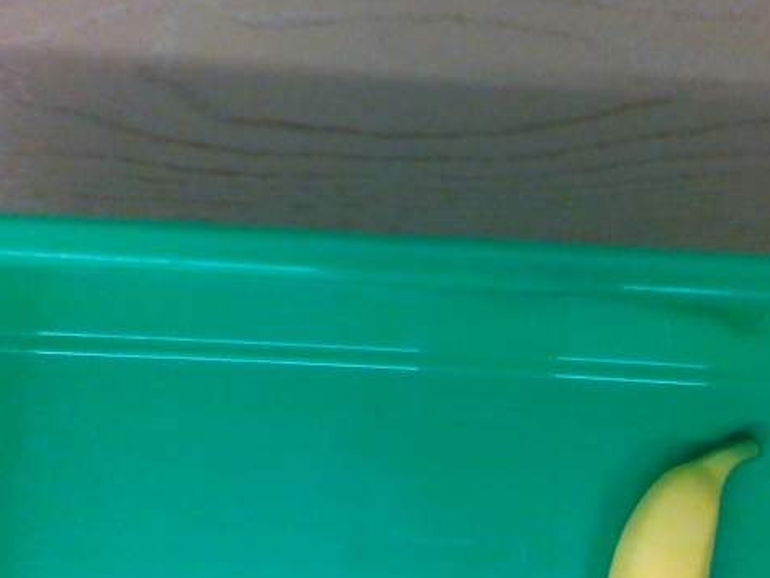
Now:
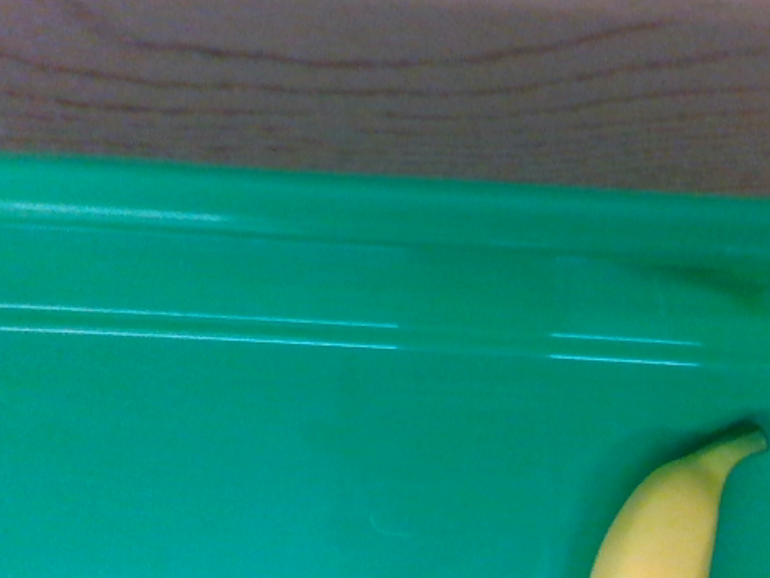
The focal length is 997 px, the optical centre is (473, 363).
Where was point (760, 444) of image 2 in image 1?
[754, 450]
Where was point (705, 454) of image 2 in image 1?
[707, 459]
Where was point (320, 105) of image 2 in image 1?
[383, 169]
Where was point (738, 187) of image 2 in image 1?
[733, 235]
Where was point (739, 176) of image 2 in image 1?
[735, 226]
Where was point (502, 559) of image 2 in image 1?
[536, 549]
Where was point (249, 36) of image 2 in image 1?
[325, 113]
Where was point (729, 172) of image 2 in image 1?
[726, 223]
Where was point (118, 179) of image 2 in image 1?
[263, 246]
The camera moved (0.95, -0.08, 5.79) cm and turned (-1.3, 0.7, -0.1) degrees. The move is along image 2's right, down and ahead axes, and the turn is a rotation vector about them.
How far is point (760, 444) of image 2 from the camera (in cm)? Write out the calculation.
In image 1: (754, 450)
Lens distortion: small
With the camera's turn undone = (754, 450) rotated by (1.3, -0.7, 0.1) degrees = (740, 427)
Shift in x = 740 - 760 = -20 px
Pixels from centre = 740 - 473 = 267 px
Depth = (focal length * move right - pixels from centre * move ahead) / shift = (997 * 0.95 - 267 * 5.79) / (-20) = (947.15 - 1545.93) / (-20) = -598.78 / (-20) = 29.9 cm
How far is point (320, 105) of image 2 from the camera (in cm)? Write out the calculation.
In image 1: (383, 169)
Lens distortion: small
With the camera's turn undone = (383, 169) rotated by (1.3, -0.7, 0.1) degrees = (371, 145)
Shift in x = 371 - 320 = 51 px
Pixels from centre = 371 - 473 = -102 px
Depth = (focal length * move right - pixels from centre * move ahead) / shift = (997 * 0.95 - (-102) * 5.79) / 51 = (947.15 - (-590.58)) / 51 = 1537.73 / 51 = 30.2 cm
